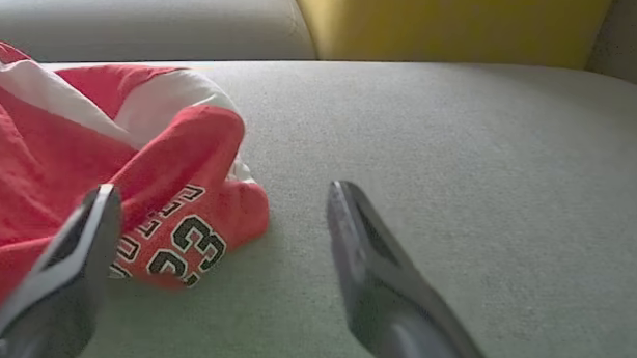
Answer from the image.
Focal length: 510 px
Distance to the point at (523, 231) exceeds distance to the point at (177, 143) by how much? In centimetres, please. 7.4 cm.
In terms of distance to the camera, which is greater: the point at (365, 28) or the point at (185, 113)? The point at (365, 28).
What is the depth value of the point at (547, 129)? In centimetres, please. 39.2 cm.
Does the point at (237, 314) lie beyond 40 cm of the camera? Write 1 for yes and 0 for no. 0
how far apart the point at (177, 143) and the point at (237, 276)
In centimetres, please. 6.9 cm.
